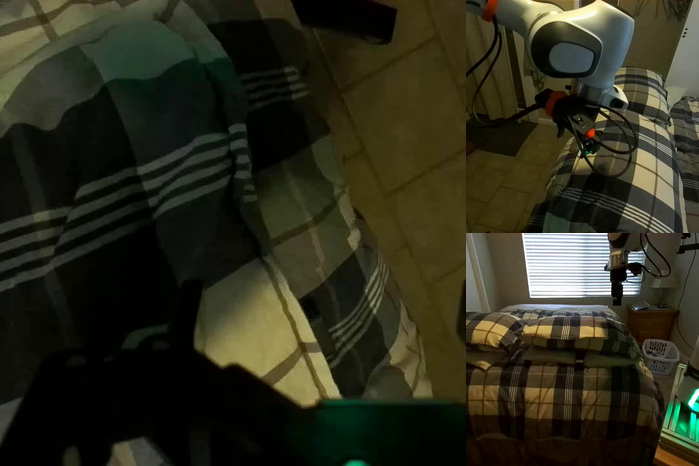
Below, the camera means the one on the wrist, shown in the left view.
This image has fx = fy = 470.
* **deeper of the surface at (260, 356) and the surface at (347, 103):** the surface at (347, 103)
* **dist the surface at (12, 20) to the tiled floor located at (424, 143):** 1.2 m
* **camera depth of the tiled floor located at (424, 143):** 1.4 m
